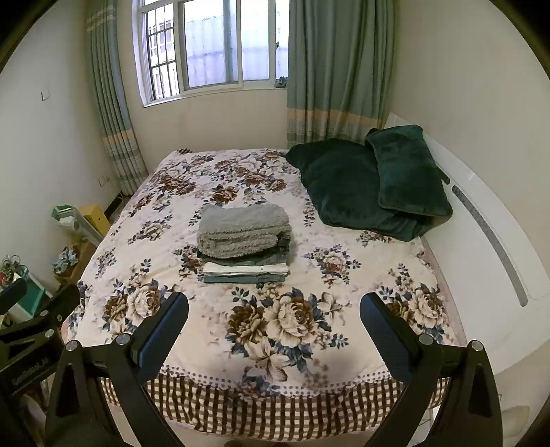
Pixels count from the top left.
1. Camera distance of the surface at (333, 97)? Tell me briefly.
The surface at (333, 97) sits about 1475 mm away.
2. What is the distance between the camera and the surface at (349, 118)? Tell me briefly.
Close to 1609 mm.
3. Where in the image can you see a floral cover? Not visible? Then just say 'null'.
(343, 275)
